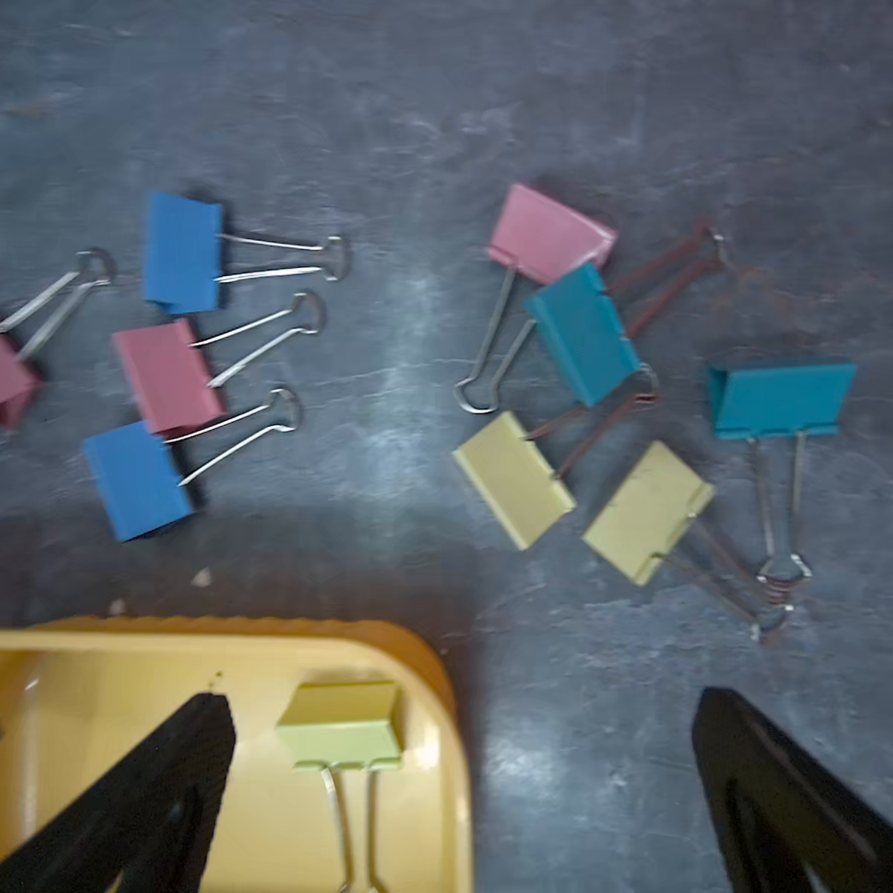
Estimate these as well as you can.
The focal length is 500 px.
Q1. Grasp planning: width of the blue clip at pixel x=576, y=314?
A: 2.3 cm
B: 3.5 cm
A1. B

Q2. Estimate how far from the lens the blue clip at pixel x=576, y=314 is.
A: 10.1 cm
B: 21.9 cm
A2. B

Q3. Report the longest visible dimension of the blue clip at pixel x=576, y=314.
A: 3.5 cm
B: 2.4 cm
C: 1.6 cm
D: 5.2 cm
A3. D

